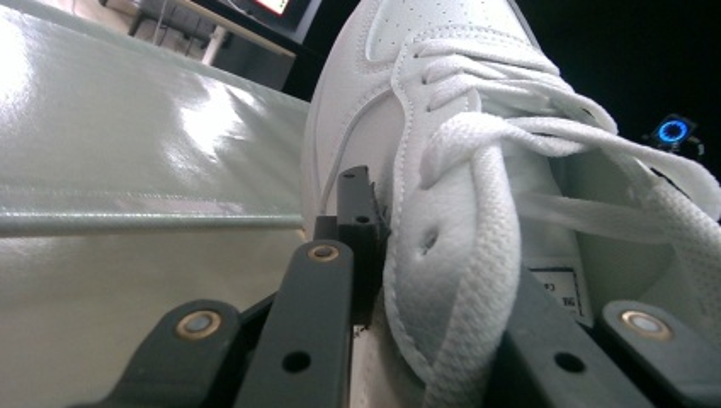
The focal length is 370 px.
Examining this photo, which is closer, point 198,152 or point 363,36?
point 363,36

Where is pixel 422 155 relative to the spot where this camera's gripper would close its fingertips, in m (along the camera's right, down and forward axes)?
(0.010, -0.007, -0.017)

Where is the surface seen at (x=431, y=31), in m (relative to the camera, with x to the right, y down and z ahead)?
(0.026, -0.064, 0.136)

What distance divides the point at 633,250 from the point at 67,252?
0.436m

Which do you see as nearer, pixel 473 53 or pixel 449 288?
pixel 449 288

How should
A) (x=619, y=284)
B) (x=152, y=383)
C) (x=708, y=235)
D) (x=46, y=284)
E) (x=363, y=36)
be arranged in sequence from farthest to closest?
1. (x=46, y=284)
2. (x=363, y=36)
3. (x=619, y=284)
4. (x=708, y=235)
5. (x=152, y=383)

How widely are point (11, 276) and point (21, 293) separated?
0.020 metres

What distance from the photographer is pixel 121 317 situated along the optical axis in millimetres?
330

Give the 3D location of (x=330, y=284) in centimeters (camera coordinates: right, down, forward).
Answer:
(-0.5, 1.5, 6.7)

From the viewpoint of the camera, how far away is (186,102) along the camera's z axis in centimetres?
29.7

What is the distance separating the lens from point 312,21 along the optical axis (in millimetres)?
1419

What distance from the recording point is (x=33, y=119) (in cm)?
18.0

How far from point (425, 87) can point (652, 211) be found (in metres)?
0.065

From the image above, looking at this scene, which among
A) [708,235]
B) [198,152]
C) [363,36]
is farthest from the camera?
[198,152]

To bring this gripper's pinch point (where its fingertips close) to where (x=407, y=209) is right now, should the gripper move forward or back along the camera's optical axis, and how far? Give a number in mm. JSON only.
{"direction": "back", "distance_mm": 24}

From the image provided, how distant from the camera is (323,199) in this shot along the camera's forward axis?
0.136 meters

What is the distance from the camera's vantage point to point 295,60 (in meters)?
1.468

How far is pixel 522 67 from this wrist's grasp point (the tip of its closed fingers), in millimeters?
65

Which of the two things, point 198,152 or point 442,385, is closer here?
point 442,385

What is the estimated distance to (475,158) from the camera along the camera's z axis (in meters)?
0.080

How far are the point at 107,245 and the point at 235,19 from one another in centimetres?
100.8

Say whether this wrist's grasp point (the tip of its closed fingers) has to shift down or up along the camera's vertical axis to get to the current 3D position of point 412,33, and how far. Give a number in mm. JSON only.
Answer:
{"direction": "up", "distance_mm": 59}

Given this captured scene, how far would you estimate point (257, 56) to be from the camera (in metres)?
1.643

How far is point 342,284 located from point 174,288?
0.382 metres

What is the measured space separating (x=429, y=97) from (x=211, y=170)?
17.8cm

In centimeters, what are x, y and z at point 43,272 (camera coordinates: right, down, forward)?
(-27.9, 6.0, 32.2)

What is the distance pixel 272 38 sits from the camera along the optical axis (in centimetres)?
126.8
